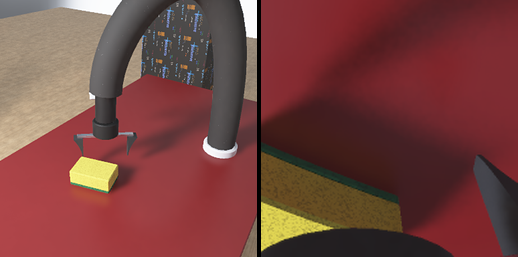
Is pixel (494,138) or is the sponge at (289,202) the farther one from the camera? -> pixel (494,138)
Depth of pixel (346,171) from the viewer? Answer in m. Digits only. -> 0.180
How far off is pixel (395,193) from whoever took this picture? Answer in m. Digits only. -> 0.192
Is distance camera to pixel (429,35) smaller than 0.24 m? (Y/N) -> Y
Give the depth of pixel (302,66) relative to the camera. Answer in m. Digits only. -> 0.145
